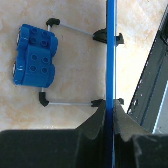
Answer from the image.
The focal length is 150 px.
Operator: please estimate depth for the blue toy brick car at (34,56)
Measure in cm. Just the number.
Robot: 23.6
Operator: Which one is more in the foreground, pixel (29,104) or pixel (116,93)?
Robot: pixel (29,104)
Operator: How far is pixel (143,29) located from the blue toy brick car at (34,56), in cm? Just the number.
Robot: 33.8
